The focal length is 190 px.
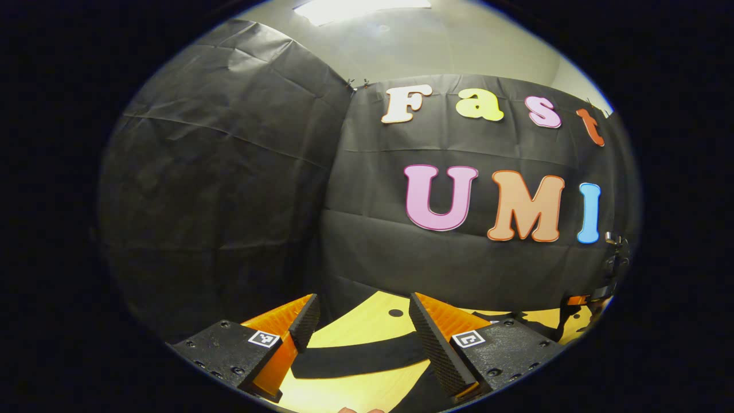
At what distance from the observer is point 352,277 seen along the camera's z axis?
798 millimetres

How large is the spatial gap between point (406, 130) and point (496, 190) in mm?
506

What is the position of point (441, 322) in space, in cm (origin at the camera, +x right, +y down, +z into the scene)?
(4.4, 7.7, 8.1)

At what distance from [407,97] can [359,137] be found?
1.246 ft

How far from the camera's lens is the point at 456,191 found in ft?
2.031

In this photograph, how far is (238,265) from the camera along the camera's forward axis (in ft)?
1.427

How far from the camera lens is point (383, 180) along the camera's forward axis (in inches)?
31.55

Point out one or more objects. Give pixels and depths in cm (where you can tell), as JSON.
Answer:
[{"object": "flat black sleeve", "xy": [358, 358]}, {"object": "table", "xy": [367, 327], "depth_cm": 42.4}]

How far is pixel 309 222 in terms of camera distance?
81.1cm

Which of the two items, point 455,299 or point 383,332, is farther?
point 455,299

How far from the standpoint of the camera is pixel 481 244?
0.533m

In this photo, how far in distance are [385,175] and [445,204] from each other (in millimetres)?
311

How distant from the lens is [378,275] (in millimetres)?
731

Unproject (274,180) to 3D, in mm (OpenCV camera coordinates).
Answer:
(-343, -115, 602)

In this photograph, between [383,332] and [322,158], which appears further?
[322,158]

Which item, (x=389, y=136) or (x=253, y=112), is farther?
(x=389, y=136)

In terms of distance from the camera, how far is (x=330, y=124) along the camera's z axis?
0.871m

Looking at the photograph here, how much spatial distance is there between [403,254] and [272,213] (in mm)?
534
